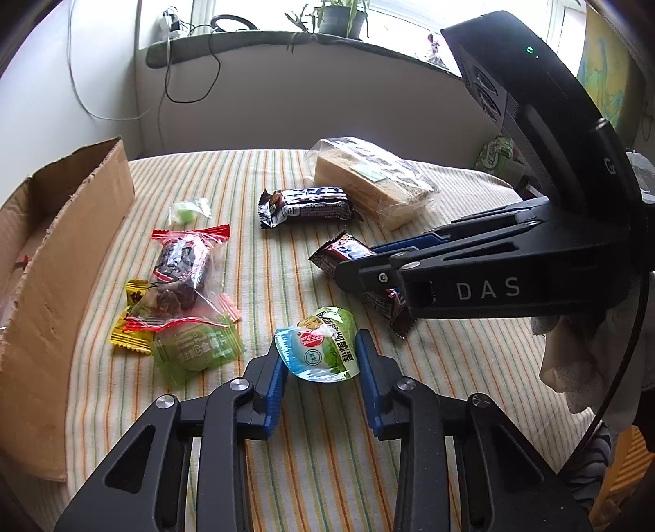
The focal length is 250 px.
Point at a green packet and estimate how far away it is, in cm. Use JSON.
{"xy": [317, 350], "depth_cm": 10.0}
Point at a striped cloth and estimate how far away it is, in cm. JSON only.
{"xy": [324, 473], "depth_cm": 8.5}
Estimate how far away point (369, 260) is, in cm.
12.9
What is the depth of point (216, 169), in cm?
23.6
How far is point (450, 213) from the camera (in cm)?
25.0
